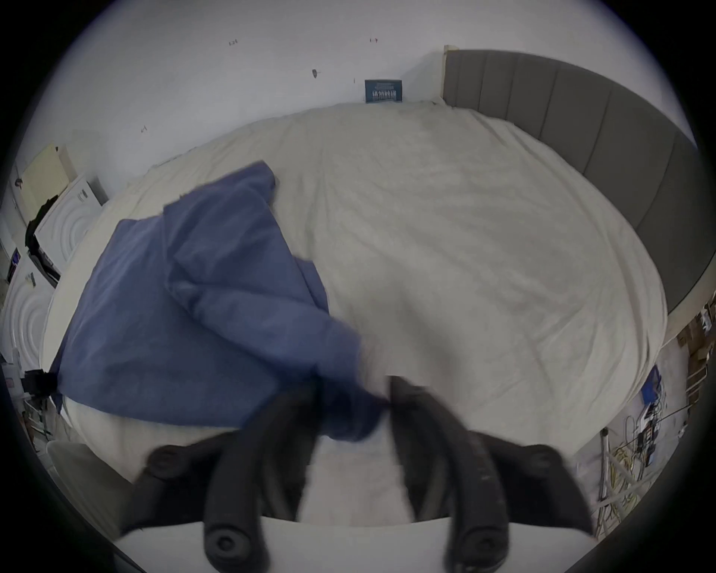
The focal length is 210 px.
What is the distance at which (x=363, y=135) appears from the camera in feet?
1.124

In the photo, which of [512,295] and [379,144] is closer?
[512,295]

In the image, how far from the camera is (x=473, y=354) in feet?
0.426

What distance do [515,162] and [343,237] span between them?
0.363 m

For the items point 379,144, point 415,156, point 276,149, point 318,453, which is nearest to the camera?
point 318,453

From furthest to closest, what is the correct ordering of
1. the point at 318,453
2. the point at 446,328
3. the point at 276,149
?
1. the point at 276,149
2. the point at 446,328
3. the point at 318,453

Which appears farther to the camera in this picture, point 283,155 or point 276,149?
point 276,149

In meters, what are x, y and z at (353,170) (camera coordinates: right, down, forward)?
(-0.006, -0.161, 0.264)

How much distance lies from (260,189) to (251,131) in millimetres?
588

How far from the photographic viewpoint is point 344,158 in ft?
0.940

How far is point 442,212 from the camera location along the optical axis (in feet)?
0.683

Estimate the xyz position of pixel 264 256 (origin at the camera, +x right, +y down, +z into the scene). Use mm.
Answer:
(-81, -27, 170)

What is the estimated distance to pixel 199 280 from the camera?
15.1 centimetres

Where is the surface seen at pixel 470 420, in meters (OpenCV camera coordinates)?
(0.073, 0.087, 0.108)

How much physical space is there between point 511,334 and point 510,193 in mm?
212

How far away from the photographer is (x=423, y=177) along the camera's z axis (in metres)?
0.246

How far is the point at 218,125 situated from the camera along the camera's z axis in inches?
27.12

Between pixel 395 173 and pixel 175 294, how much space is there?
0.284 meters

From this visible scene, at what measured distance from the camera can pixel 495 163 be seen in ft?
0.883

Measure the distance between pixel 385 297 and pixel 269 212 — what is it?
0.146 m

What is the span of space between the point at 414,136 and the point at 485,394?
0.421m

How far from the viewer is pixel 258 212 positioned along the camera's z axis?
192mm

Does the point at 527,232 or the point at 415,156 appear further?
the point at 415,156
